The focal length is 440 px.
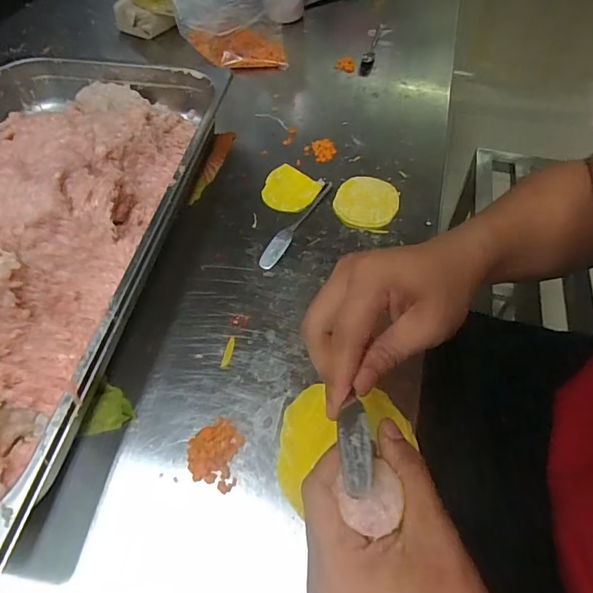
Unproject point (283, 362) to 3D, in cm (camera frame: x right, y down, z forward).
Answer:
(-1.2, 5.3, 40.6)

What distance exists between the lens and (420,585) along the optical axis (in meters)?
0.23

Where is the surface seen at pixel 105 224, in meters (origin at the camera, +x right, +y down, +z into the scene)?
(-0.168, -0.067, 0.384)

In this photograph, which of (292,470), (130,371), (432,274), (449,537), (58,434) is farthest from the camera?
(130,371)

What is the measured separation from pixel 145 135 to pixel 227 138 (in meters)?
0.12

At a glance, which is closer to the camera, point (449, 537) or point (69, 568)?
point (449, 537)

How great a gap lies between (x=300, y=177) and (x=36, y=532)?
0.40 metres

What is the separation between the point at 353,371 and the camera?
0.26 meters

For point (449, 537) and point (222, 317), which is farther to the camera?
point (222, 317)

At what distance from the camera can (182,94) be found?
1.900ft

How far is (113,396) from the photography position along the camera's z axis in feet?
1.27

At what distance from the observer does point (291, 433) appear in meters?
0.37

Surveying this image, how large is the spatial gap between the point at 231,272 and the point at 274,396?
0.446 ft

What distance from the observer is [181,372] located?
0.40 meters

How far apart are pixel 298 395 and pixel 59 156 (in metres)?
0.30

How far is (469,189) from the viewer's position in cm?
87.0

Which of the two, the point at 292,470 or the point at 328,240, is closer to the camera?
the point at 292,470

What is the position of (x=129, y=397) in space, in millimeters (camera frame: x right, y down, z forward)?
(-140, 80, 388)

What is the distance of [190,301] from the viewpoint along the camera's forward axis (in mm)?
438

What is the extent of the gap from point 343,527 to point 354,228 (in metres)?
0.31

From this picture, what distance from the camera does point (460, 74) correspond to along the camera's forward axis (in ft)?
6.31

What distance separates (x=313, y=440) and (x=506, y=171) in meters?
0.73

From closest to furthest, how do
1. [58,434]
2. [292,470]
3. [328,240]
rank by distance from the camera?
[58,434] < [292,470] < [328,240]
